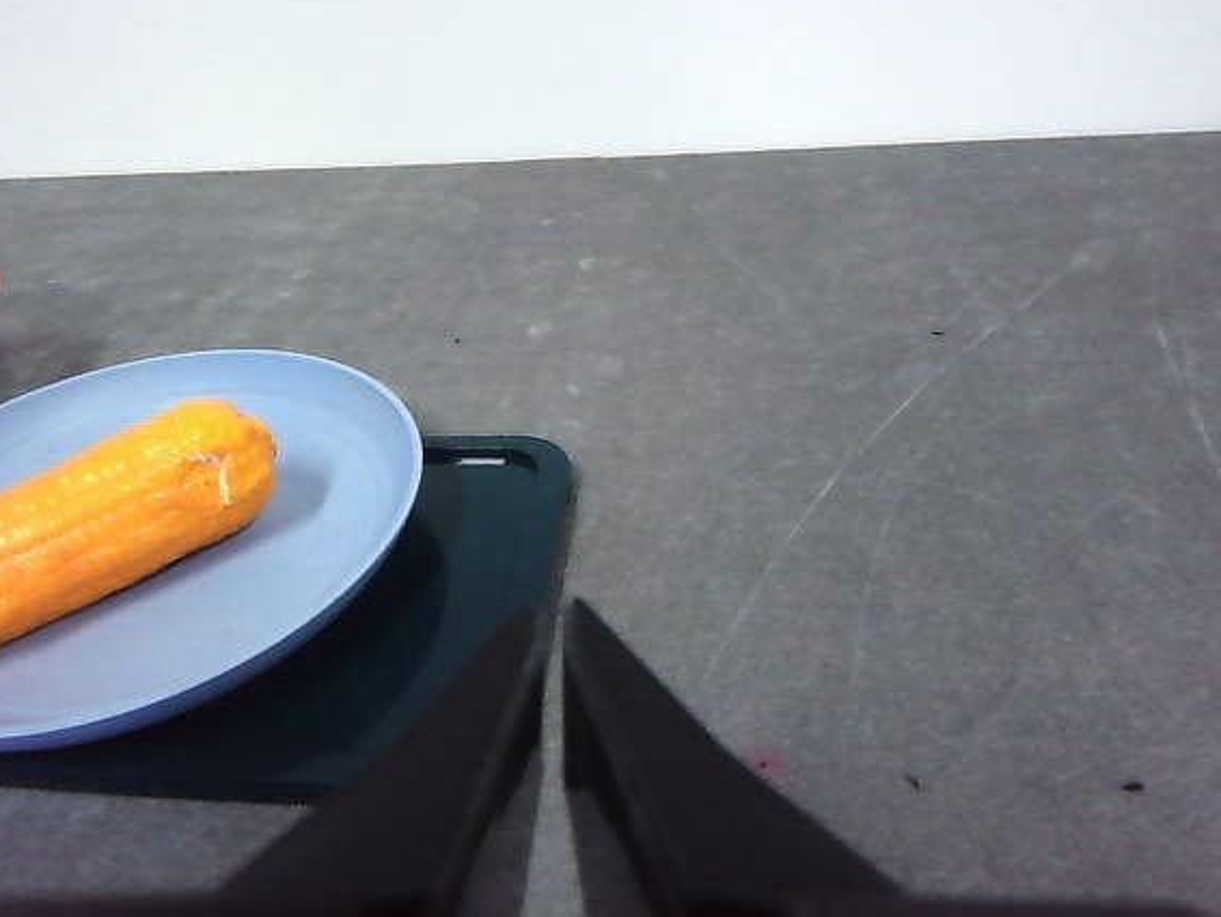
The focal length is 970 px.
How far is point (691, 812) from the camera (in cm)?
7.4
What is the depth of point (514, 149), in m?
0.709
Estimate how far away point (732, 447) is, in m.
0.380
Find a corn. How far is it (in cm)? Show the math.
Location: (35, 551)
Opposite edges: (22, 481), (82, 607)
Apparent size = √((82 - 22)² + (607 - 481)²) = 140 px
Physical size ≈ 4.4 cm
Distance = focal length × physical size / apparent size = 970 × 4.4 / 140 = 30.5 cm
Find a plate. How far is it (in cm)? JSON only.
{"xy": [165, 646], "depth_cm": 29.8}
